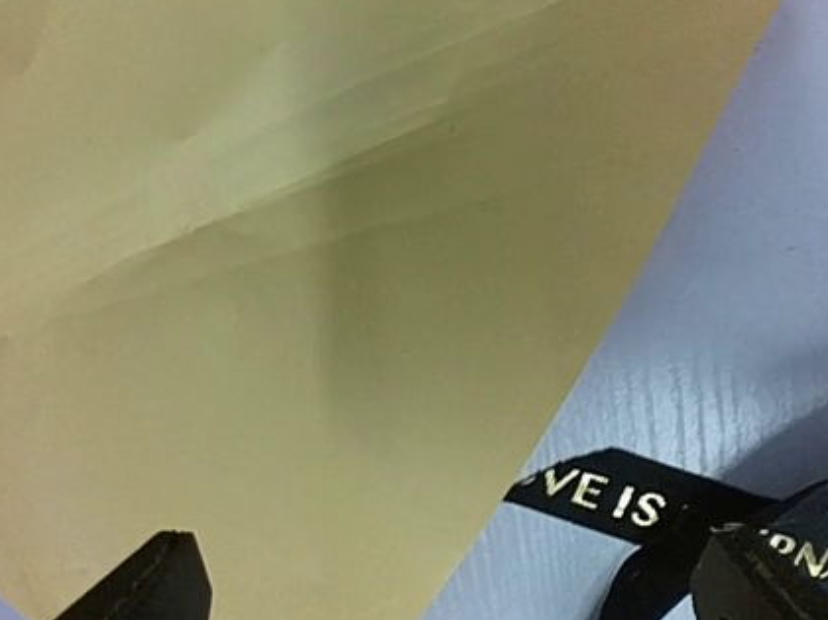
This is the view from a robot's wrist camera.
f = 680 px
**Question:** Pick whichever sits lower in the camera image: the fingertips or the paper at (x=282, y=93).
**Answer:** The fingertips

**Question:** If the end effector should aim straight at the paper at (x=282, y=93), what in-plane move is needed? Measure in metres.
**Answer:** Left 0.044 meters and up 0.045 meters

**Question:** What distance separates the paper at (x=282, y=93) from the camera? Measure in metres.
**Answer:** 0.165 meters

